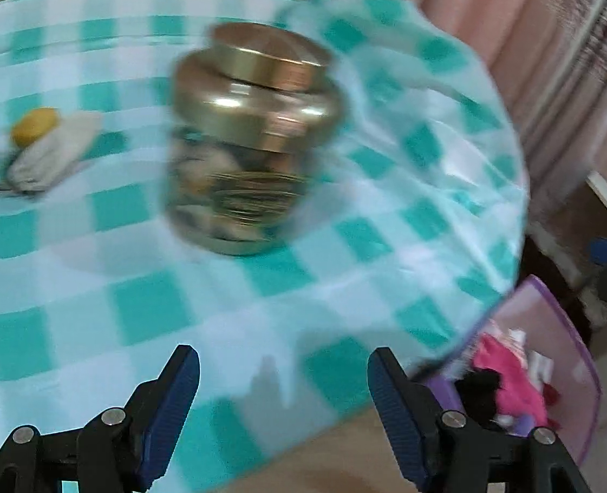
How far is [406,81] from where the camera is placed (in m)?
0.42

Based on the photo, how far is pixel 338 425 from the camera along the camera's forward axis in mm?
216

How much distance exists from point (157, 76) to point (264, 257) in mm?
349

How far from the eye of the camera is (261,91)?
19.1 cm

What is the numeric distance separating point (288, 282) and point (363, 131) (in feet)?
1.02

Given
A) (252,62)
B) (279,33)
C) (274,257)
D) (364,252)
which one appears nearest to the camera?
(252,62)

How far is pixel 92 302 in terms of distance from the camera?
21.5 cm

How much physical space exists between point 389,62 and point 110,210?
1.362 ft

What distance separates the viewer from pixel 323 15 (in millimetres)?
433

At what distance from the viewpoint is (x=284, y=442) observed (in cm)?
19.7

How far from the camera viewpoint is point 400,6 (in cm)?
32.4

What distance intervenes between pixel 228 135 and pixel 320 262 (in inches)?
6.25

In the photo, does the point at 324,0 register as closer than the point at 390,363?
No

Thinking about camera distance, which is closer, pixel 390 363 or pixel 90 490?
pixel 90 490

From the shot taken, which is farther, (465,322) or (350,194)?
(350,194)

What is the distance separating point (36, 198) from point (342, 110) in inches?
11.76

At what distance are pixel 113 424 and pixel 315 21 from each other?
56.6 centimetres

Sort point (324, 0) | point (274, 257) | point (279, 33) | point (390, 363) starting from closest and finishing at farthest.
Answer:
point (390, 363) < point (279, 33) < point (274, 257) < point (324, 0)

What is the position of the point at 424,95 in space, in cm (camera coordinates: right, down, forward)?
(17.2, -21.3, 41.6)

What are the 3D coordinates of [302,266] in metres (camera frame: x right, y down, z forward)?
(-0.001, 0.018, 0.304)

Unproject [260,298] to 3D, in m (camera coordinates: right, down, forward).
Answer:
(-0.035, 0.042, 0.267)

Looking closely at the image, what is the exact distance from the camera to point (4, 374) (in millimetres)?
151

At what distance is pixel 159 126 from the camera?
38.4cm
